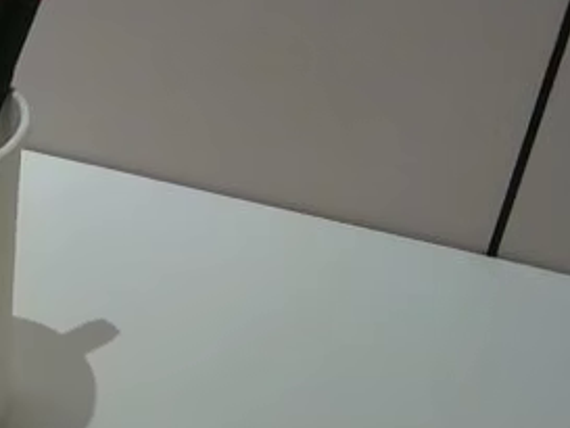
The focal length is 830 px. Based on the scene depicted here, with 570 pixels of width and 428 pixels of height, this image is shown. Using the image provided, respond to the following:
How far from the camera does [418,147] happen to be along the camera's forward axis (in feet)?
1.32

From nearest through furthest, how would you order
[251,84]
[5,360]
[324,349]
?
[5,360]
[324,349]
[251,84]

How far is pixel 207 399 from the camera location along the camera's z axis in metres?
0.32

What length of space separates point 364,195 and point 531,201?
0.08 meters

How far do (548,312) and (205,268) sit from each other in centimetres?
15.6

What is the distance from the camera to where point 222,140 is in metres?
0.42

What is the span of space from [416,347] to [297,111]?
0.12 meters

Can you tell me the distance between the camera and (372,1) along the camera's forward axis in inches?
14.67

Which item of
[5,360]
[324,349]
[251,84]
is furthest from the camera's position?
[251,84]

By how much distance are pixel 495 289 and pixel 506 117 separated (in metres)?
0.08

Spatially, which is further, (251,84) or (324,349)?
(251,84)

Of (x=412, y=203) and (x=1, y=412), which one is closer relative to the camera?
(x=1, y=412)

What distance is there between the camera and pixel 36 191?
1.400 feet

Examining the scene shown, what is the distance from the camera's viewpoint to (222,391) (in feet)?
1.08

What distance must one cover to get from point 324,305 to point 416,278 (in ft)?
0.17

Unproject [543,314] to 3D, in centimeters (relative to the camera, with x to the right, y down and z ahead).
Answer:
(11.5, 4.6, 39.4)

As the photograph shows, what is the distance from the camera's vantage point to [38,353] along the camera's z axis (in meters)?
0.33

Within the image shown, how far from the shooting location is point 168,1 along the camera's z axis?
0.39 metres

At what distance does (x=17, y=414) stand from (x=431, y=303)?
192 millimetres

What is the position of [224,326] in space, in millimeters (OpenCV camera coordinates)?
(-27, 50, 361)

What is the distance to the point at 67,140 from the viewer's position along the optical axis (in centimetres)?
44.4

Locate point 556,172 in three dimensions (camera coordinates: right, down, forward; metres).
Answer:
(0.119, -0.018, 0.394)

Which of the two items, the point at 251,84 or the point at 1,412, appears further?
the point at 251,84
